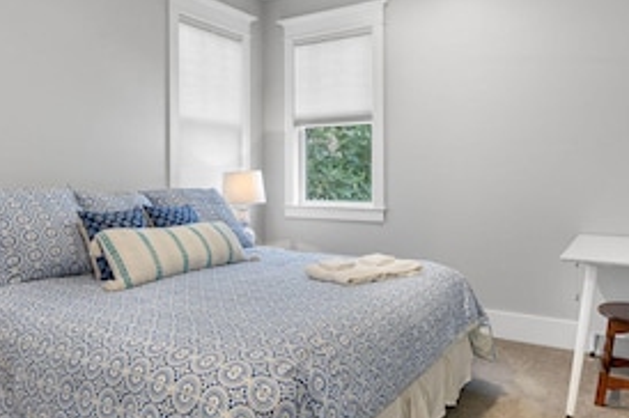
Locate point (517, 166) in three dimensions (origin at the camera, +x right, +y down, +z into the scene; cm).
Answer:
(142, -32, 393)

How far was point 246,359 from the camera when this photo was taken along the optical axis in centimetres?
155

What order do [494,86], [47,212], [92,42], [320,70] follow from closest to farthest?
[47,212]
[92,42]
[494,86]
[320,70]

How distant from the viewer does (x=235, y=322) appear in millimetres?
1853

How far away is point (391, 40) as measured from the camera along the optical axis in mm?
4308

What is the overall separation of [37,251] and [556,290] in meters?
3.25

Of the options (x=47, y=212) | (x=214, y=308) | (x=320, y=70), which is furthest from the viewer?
(x=320, y=70)

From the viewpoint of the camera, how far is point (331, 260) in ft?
9.70

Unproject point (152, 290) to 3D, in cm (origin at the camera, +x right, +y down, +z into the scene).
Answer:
(-70, 34, 231)

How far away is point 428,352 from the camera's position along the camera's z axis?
7.96 feet

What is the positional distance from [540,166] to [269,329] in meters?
2.76

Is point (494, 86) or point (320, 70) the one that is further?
point (320, 70)

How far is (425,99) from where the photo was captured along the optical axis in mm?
4214

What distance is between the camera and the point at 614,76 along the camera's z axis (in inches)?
141

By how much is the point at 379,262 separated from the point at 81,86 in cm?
214

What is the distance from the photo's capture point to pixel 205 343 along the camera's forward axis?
164 centimetres

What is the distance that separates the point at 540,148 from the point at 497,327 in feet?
4.29

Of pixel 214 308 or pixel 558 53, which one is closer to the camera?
pixel 214 308

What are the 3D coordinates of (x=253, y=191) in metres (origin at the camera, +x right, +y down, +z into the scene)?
(-0.50, -0.15, 4.28)

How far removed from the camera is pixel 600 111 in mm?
3653

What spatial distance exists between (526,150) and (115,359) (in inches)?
126

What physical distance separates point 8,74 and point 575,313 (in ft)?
12.5

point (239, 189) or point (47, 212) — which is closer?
point (47, 212)
